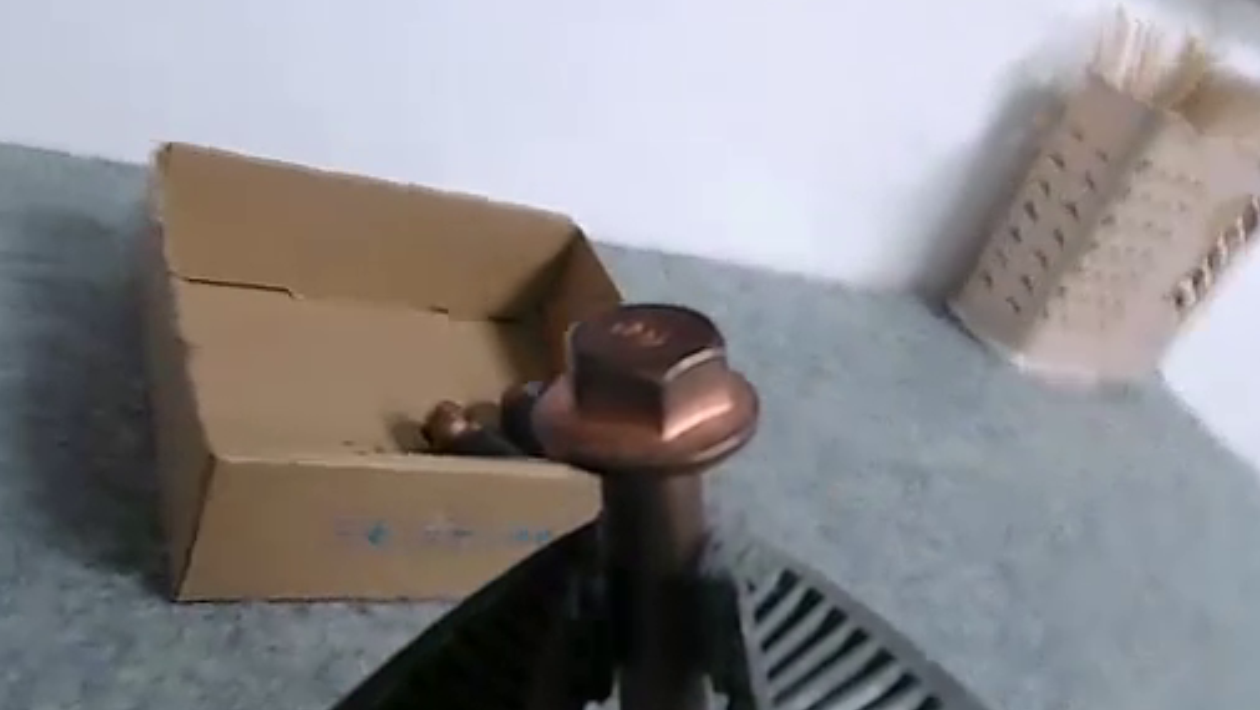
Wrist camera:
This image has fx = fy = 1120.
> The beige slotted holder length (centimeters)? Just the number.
21.4
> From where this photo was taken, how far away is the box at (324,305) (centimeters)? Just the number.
41.6
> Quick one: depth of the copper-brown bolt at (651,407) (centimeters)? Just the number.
11.1
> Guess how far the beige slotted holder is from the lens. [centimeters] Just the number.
61.8
